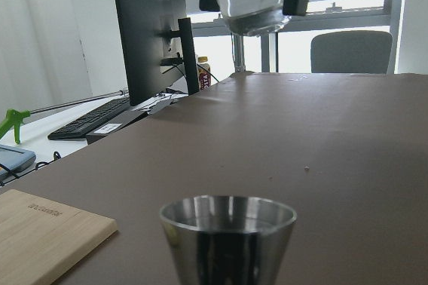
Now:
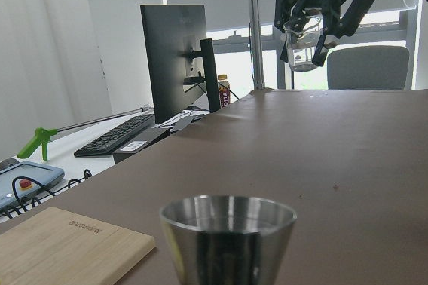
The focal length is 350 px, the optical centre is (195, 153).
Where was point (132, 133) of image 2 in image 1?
[109, 115]
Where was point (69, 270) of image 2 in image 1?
[23, 254]
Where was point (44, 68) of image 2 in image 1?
[21, 49]
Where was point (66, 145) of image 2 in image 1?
[41, 127]
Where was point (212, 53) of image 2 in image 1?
[190, 33]
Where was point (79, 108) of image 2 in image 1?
[59, 91]
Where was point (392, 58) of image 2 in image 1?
[376, 43]
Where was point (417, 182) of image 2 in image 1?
[389, 164]
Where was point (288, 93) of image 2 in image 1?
[268, 76]
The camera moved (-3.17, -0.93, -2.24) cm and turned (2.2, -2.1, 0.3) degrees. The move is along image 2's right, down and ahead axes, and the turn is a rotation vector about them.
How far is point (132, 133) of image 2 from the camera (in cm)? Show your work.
Match in image 1: (109, 115)
Lens distortion: small
Corrected for the turn = (109, 115) rotated by (-2.2, 2.1, -0.3) degrees = (123, 129)
Shift in x = 123 - 132 = -9 px, too small to triangulate
Estimated depth ~ 132.4 cm
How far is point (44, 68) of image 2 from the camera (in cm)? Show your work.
Match in image 1: (21, 49)
Lens distortion: small
Corrected for the turn = (21, 49) rotated by (-2.2, 2.1, -0.3) degrees = (38, 66)
Shift in x = 38 - 44 = -6 px, too small to triangulate
Estimated depth ~ 253.2 cm
